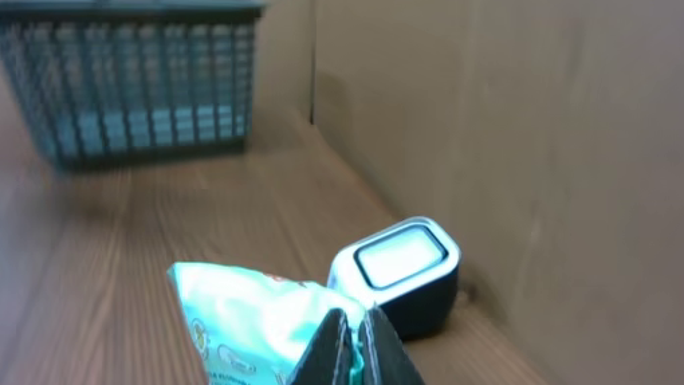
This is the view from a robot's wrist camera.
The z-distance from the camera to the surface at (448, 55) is 0.47 meters.
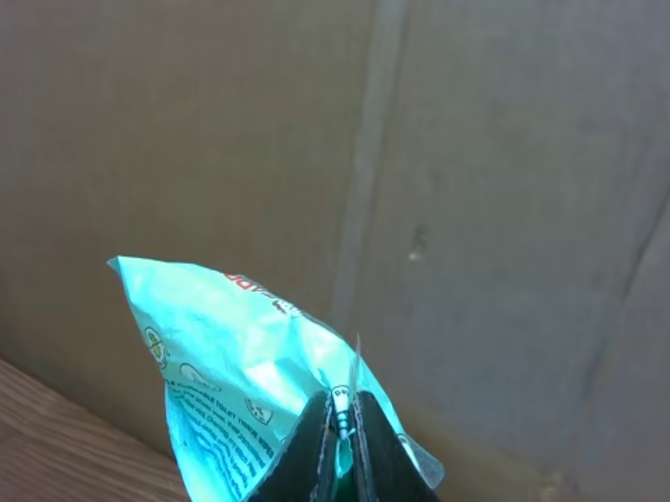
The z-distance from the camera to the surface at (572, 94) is 0.20 meters.
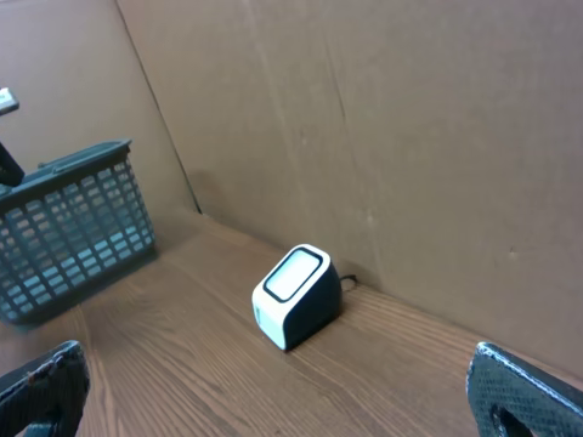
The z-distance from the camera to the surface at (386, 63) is 0.39 meters.
